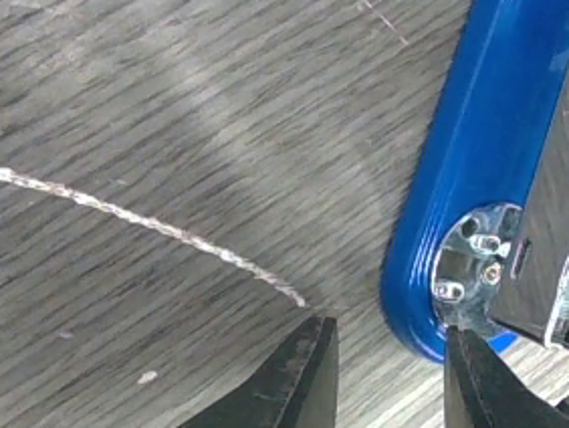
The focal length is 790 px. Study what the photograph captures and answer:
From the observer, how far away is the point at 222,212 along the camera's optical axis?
140 millimetres

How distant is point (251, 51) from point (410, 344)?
6.4 cm

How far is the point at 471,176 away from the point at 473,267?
1.7cm

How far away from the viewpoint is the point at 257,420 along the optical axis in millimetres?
95

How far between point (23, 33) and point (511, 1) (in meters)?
0.084

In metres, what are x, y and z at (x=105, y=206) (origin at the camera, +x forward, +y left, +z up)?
(0.132, 0.028, 0.001)

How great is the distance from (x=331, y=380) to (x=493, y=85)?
6.2 cm

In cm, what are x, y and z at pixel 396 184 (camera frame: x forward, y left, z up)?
(15.2, -2.2, 0.6)

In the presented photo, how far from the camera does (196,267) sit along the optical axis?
0.140 meters

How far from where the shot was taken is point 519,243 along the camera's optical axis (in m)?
0.140

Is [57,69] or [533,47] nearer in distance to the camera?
[57,69]

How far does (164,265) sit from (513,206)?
65 mm

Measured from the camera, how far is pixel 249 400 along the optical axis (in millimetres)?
103

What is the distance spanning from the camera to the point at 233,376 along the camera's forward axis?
0.484 feet

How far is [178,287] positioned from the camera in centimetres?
14.0

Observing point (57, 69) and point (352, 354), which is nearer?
point (57, 69)

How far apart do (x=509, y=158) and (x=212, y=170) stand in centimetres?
5.6

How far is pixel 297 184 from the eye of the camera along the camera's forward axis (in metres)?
0.144

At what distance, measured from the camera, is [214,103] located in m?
0.135

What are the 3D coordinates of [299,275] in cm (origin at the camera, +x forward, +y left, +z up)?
(14.8, -0.3, -1.1)
